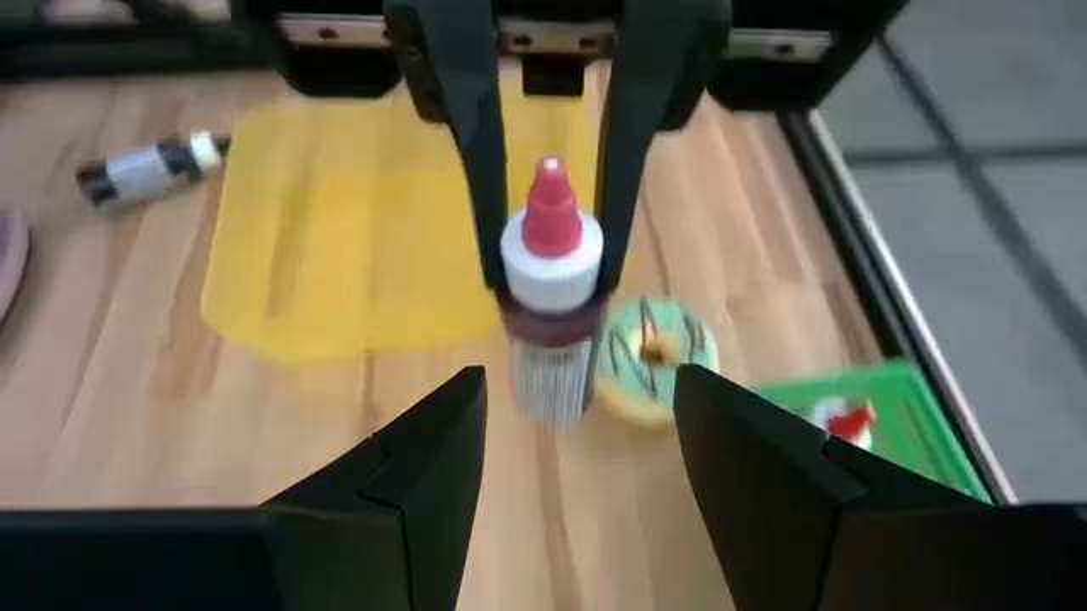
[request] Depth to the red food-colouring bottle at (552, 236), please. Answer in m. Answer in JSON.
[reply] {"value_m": 0.132}
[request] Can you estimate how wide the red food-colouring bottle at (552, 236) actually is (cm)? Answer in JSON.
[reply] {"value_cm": 2.1}
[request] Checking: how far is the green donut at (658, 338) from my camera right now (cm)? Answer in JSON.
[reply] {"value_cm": 35.1}
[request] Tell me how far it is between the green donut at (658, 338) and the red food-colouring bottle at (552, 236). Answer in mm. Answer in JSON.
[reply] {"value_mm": 234}
